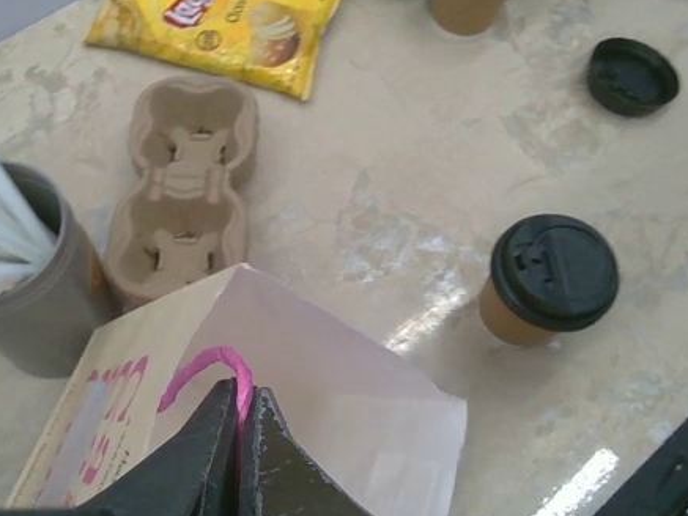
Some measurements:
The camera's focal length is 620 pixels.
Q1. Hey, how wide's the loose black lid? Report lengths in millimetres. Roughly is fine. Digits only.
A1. 90

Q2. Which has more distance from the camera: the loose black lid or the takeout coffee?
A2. loose black lid

